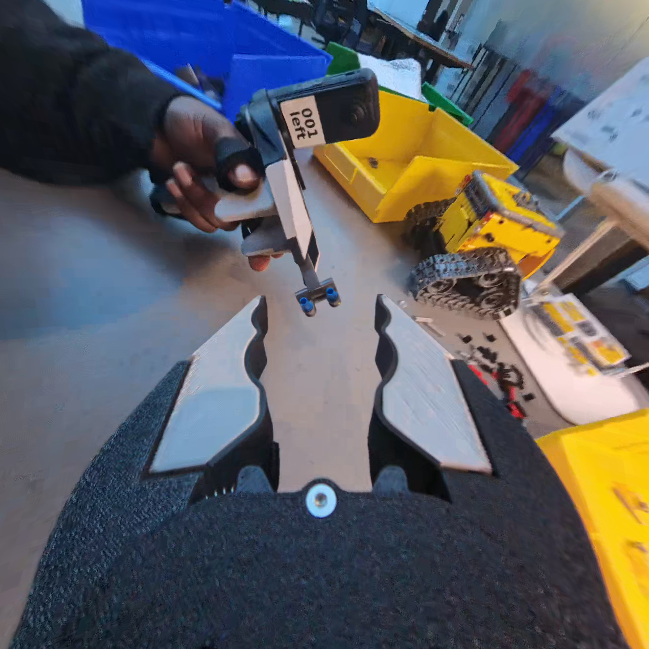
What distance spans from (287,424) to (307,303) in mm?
93

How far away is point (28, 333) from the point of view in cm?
17.2

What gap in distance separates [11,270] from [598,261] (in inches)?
105.23

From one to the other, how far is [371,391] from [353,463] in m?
0.06

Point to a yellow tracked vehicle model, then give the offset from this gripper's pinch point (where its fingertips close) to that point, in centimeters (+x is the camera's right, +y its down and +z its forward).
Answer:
(484, 245), offset (18.1, -7.4, 15.5)

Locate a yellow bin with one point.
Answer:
(404,168)

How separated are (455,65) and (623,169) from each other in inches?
135.69

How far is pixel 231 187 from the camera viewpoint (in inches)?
7.52

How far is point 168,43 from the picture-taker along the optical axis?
422 millimetres

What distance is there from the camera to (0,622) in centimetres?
11.0

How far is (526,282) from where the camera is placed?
17.65 inches

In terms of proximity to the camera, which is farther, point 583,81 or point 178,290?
point 583,81

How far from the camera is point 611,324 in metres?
2.10

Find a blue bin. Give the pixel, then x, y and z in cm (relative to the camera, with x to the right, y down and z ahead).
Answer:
(217, 45), at (-19.3, -50.3, 49.1)

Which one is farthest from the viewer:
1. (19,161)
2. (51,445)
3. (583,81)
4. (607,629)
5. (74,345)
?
(583,81)

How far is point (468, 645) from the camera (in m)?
0.04

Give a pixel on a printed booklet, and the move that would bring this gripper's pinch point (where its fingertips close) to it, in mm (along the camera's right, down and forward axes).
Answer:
[576, 351], offset (331, 50, 205)

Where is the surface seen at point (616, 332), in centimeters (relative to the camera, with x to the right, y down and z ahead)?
(219.7, 6.0, 205.2)

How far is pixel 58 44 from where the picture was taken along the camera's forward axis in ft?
0.66

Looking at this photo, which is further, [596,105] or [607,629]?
[596,105]

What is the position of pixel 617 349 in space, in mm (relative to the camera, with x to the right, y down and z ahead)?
(466, 40, 433)
